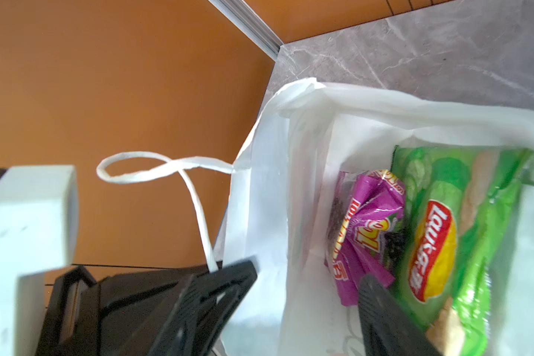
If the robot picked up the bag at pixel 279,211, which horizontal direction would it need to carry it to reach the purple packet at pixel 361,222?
right
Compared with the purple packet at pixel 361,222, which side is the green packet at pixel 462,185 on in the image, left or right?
right
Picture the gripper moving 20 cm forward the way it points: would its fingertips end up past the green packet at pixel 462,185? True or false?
True.
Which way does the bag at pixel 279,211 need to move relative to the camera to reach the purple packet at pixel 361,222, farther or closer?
farther
